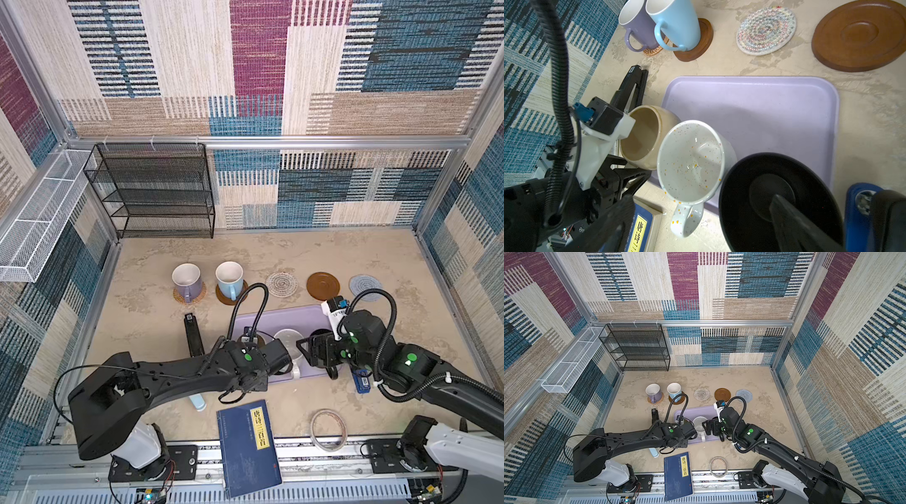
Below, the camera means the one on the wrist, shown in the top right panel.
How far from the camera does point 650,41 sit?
0.383 m

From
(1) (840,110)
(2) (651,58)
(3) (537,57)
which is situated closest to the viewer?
(1) (840,110)

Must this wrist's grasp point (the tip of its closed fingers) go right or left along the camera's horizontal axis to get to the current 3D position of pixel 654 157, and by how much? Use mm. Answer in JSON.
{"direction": "left", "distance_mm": 67}

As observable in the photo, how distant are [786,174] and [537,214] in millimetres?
263

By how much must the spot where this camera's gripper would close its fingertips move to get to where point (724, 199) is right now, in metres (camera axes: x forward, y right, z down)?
(0.041, 0.022, 0.017)

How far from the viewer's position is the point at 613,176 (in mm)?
180

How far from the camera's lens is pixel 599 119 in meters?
0.151

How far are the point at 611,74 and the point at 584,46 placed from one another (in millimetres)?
217

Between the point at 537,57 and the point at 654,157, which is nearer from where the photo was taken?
the point at 654,157

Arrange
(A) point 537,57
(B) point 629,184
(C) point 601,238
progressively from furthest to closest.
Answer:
1. (A) point 537,57
2. (B) point 629,184
3. (C) point 601,238

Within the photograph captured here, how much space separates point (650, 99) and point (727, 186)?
29.9cm

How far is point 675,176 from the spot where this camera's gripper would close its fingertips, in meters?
0.109

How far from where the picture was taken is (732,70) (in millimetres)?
288

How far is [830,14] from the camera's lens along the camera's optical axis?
0.745 feet

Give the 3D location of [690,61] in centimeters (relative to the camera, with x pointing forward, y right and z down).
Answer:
(34.4, -3.0, -14.3)

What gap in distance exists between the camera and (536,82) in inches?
18.70

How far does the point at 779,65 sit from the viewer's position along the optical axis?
0.819 feet

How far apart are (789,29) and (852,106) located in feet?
0.509

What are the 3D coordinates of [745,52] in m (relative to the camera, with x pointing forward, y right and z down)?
(0.278, 0.086, -0.131)

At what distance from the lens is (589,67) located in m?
0.587

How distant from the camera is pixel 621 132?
0.176 meters

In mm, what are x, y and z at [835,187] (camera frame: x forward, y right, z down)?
(177, 166, 74)

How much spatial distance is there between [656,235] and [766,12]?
1.474ft

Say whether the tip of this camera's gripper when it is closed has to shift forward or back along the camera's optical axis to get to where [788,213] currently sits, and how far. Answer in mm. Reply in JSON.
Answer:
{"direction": "back", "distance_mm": 17}

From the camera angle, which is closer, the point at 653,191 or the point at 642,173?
the point at 642,173

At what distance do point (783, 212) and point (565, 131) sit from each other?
0.575ft

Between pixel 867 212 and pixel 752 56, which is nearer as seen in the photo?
pixel 867 212
